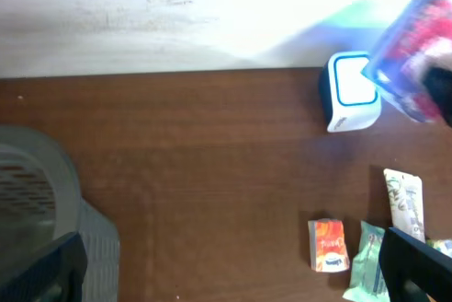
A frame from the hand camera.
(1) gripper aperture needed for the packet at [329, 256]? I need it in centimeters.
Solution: 5.4
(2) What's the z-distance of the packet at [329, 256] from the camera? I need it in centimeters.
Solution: 45.8
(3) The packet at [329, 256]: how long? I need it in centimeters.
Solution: 7.8
